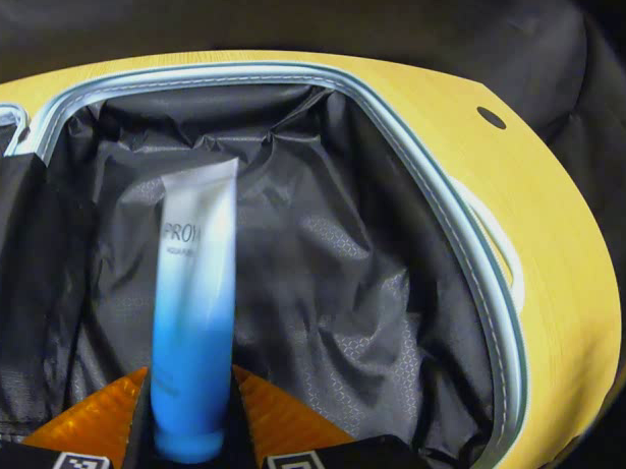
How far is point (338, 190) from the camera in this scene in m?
0.23

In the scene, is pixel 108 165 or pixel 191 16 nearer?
pixel 108 165

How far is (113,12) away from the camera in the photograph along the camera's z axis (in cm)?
23.8

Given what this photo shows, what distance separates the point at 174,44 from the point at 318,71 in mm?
236

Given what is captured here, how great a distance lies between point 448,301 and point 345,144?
0.467 feet

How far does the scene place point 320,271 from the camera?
0.649 ft

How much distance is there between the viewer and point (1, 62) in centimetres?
20.4

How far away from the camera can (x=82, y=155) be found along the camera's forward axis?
0.17 meters

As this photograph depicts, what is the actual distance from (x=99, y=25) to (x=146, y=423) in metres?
0.44

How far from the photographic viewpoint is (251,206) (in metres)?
0.21

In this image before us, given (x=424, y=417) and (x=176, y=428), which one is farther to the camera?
(x=424, y=417)

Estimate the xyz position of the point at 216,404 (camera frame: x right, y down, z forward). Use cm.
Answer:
(-2.9, 6.9, 9.7)

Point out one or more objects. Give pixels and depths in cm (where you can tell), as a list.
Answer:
- open suitcase (462, 224): 15.2 cm
- blue-and-white tube (194, 293)

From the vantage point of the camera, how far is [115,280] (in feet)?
0.51

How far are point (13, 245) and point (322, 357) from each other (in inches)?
6.70

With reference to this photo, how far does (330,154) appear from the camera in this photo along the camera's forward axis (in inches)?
9.68

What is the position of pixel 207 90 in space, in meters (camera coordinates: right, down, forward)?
(-0.068, -0.119, 0.202)

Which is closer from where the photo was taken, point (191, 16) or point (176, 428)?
point (176, 428)
